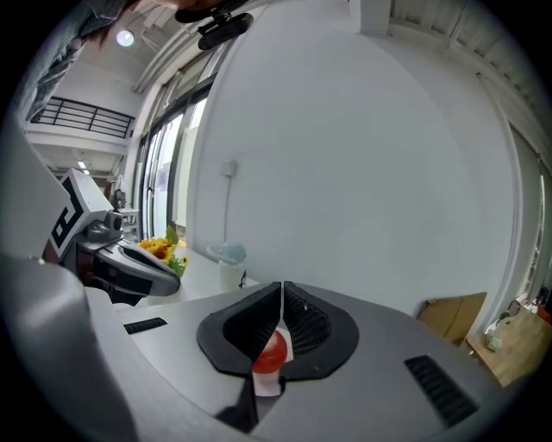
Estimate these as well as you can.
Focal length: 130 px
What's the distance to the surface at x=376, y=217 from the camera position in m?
0.432 m

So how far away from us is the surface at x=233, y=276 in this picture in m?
0.344 m

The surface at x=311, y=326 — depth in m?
0.069 m

